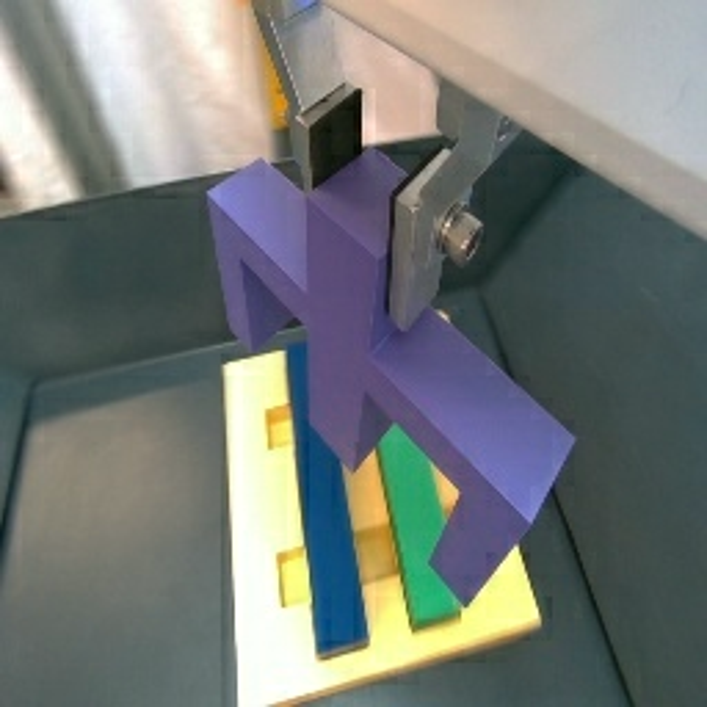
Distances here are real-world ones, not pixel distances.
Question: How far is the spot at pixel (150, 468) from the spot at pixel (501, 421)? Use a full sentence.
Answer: In the real scene, the spot at pixel (150, 468) and the spot at pixel (501, 421) are separated by 39.8 centimeters, point to point.

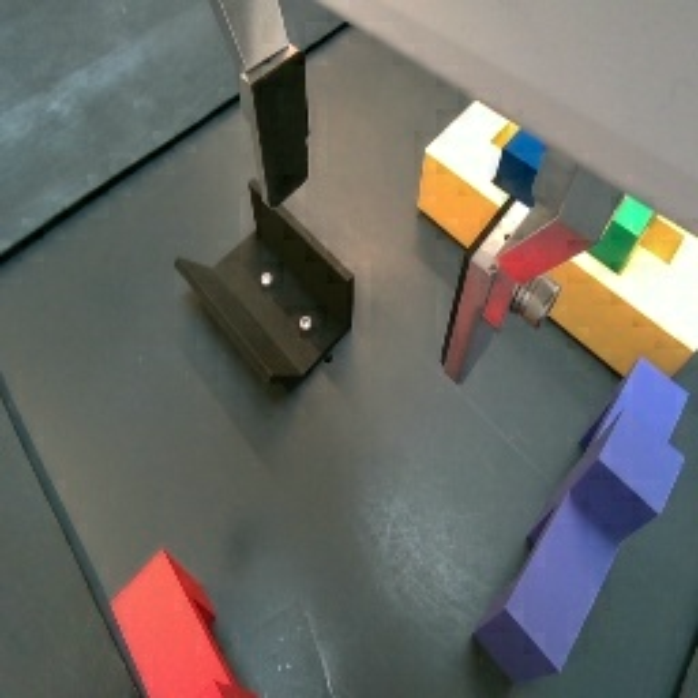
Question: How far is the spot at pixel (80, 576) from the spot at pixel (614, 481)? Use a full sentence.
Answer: In the real scene, the spot at pixel (80, 576) and the spot at pixel (614, 481) are separated by 31.0 centimeters, point to point.

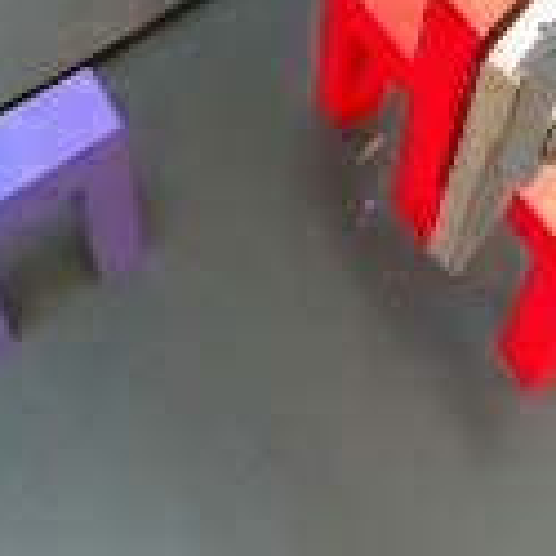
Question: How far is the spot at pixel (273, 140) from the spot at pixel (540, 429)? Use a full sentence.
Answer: In the real scene, the spot at pixel (273, 140) and the spot at pixel (540, 429) are separated by 16.0 centimeters, point to point.

